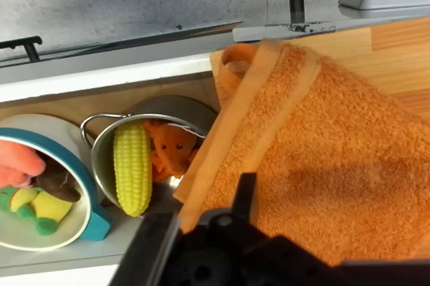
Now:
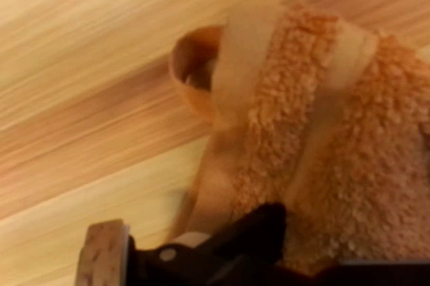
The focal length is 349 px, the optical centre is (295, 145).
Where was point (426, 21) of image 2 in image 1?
out of view
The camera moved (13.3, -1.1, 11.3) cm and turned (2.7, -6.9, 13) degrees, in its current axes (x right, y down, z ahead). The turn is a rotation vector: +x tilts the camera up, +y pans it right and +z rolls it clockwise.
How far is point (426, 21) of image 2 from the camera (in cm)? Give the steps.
Same point in image 1: out of view, so can't triangulate
Depth ≈ 11.0 cm
